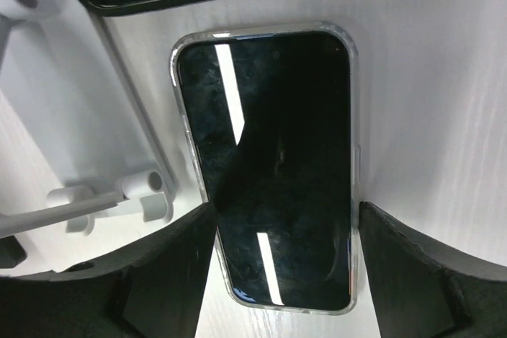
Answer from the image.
What lateral offset separates the phone at <274, 144> from the gripper's fingertips? (in centimetres) Tell me briefly.
Approximately 0.5 cm left.
How much reach is still needed along the approach axis to get level with the phone at <274, 144>? (in centimetres) Tell me briefly.
Looks like 1.2 cm.
